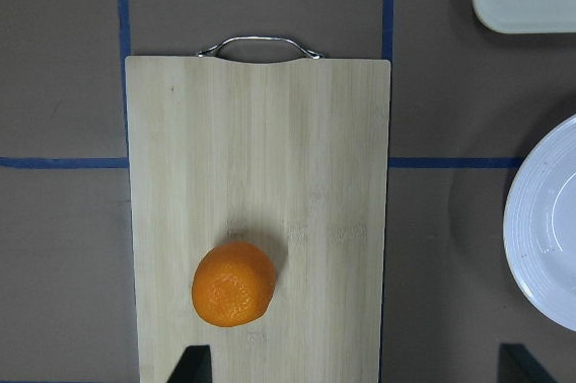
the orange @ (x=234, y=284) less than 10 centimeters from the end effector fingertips no
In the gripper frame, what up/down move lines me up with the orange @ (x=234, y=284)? 4.5 centimeters down
